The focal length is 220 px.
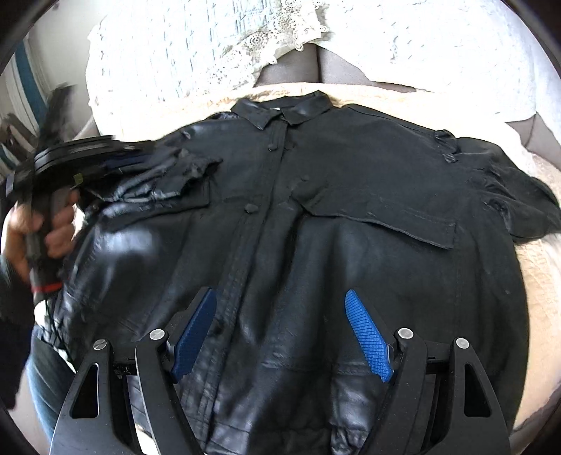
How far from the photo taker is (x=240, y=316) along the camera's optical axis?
0.154 metres

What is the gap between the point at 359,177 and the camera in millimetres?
238

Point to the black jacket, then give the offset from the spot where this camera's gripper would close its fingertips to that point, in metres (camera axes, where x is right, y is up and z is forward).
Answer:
(351, 210), offset (0.069, 0.060, 0.071)

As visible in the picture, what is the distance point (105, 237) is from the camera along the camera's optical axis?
217 mm

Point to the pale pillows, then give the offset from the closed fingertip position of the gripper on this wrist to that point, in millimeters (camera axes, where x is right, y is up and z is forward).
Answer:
(175, 63), offset (-238, 430, 203)

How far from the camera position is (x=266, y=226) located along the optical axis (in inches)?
7.88

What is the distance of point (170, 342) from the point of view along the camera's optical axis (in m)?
0.067

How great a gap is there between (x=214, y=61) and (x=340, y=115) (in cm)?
29.1

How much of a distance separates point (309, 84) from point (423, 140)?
0.256m

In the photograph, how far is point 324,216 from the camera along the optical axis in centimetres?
20.9

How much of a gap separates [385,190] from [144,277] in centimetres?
26.8

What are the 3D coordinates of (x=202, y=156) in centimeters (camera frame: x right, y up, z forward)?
(-11.6, 11.9, 29.8)

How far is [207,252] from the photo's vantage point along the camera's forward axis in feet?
0.599

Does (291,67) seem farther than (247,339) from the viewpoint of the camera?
Yes

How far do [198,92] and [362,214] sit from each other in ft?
1.469

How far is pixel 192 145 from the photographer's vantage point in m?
0.330

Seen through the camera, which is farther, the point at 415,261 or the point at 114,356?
the point at 415,261

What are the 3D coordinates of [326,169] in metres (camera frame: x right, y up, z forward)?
(0.059, 0.082, 0.257)

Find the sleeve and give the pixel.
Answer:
(175, 175)

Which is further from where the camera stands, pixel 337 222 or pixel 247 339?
pixel 337 222
